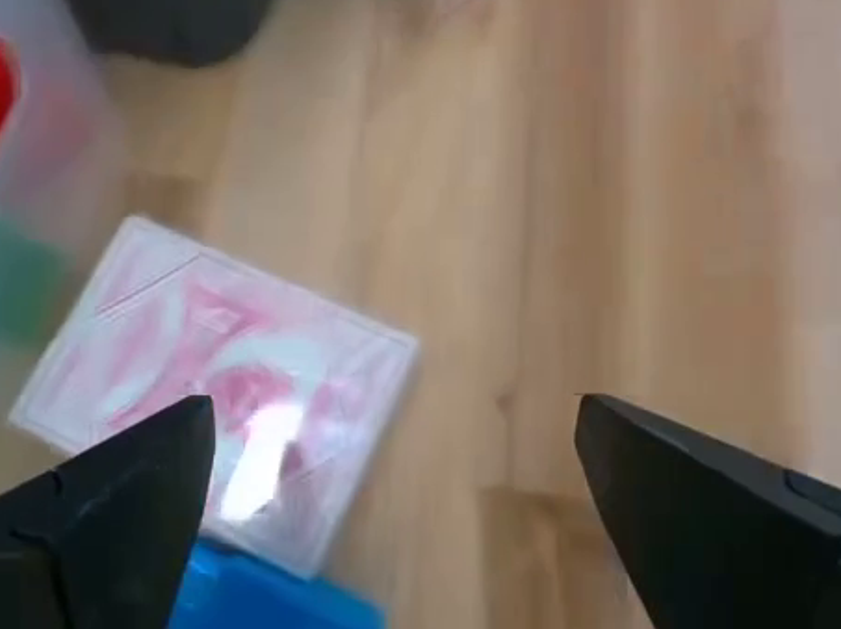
fingers to the pink-white card at (188, 325) how far
[cm] Just the number. -> 7.8
